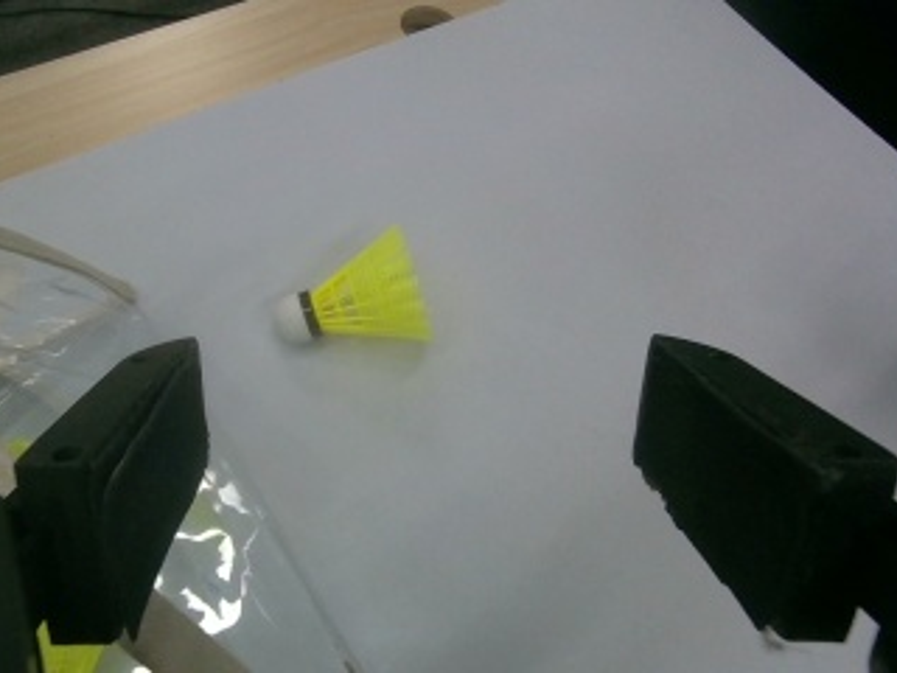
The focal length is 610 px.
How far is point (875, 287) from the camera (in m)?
0.419
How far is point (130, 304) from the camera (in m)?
0.332
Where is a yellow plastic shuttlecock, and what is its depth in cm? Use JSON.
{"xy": [368, 301], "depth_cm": 31.4}
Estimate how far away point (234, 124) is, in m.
0.391
